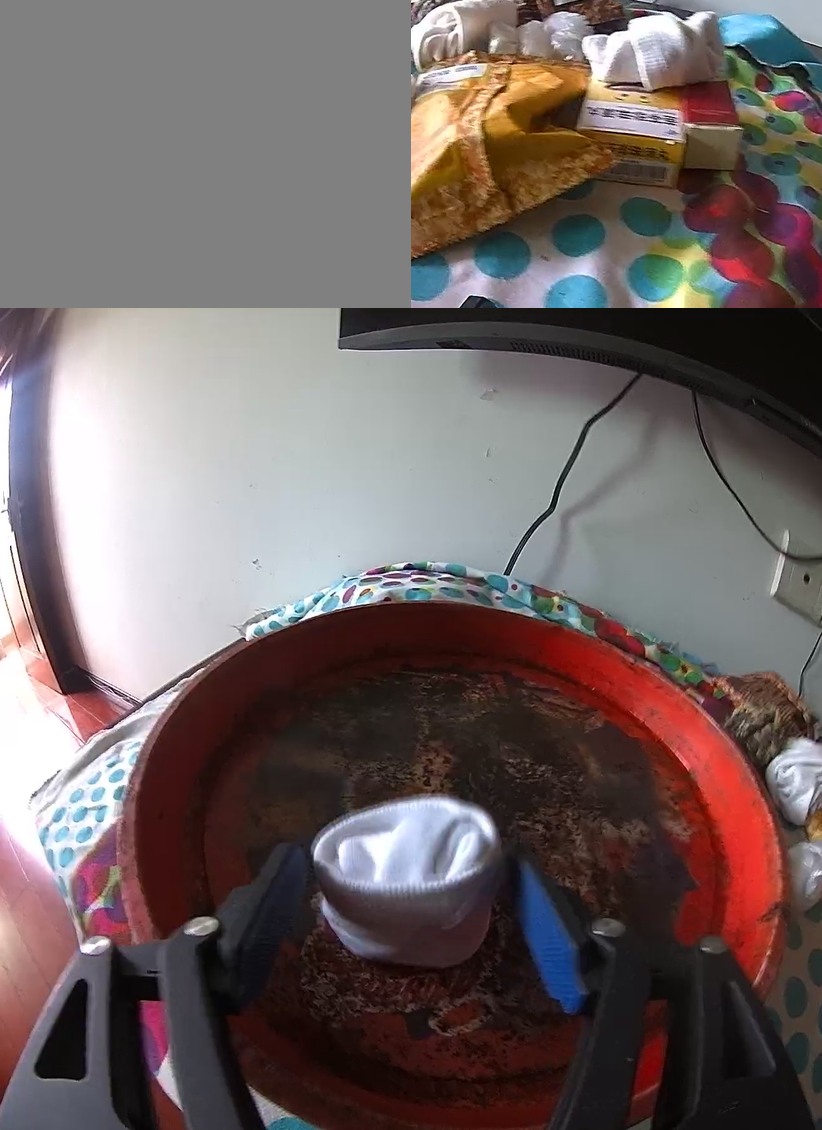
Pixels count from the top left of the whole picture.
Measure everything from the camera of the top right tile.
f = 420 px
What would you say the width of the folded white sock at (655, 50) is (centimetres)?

I'd put it at 3.9 cm.

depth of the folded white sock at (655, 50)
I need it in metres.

0.200 m.

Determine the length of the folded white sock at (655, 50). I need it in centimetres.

7.2 cm or so.

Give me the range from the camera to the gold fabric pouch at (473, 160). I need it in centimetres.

Approximately 15.2 cm.

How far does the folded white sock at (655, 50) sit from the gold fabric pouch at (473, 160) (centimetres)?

I'd say 10.2 cm.

